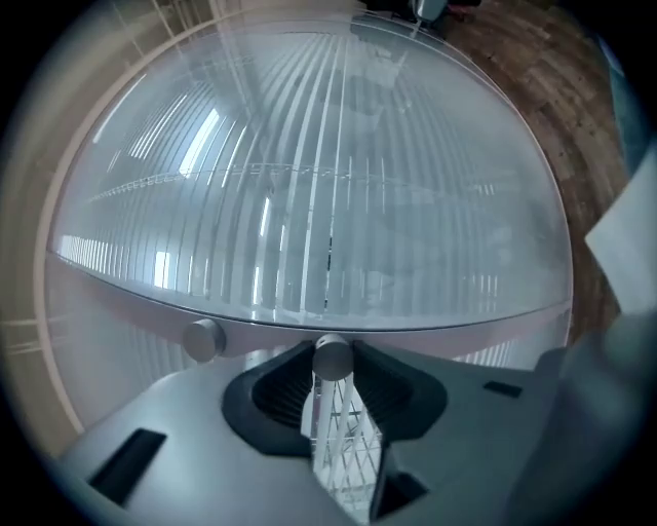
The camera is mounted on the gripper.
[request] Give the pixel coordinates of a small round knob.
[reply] (x=331, y=355)
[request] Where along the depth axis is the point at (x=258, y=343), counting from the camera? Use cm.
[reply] Approximately 10.2 cm.
